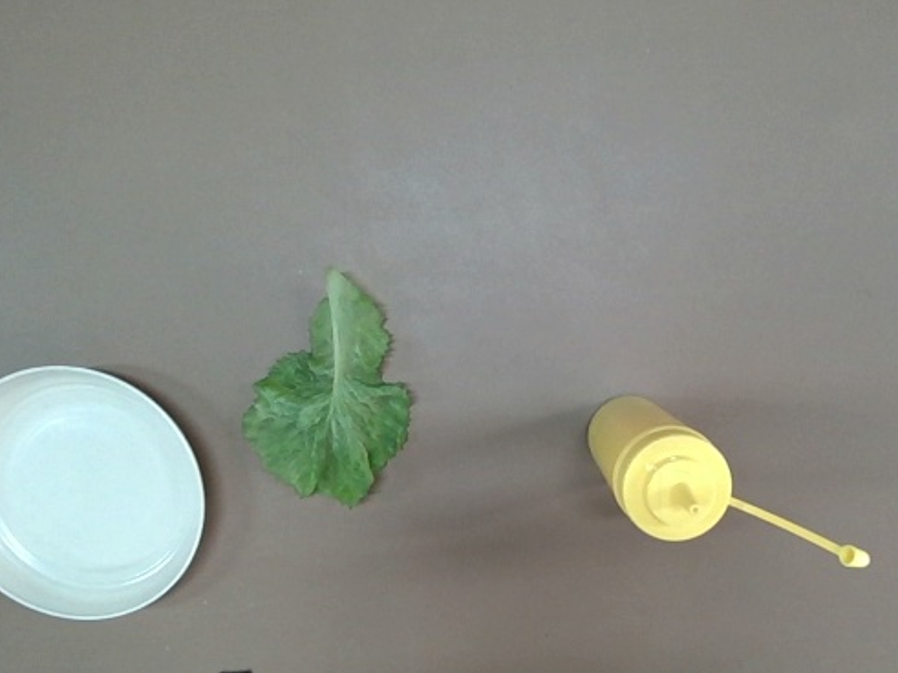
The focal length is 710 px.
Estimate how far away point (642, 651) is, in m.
0.585
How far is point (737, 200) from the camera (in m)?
0.520
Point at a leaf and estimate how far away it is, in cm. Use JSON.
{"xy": [324, 425], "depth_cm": 53.1}
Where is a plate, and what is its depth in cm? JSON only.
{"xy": [72, 492], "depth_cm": 55.2}
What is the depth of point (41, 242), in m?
0.522
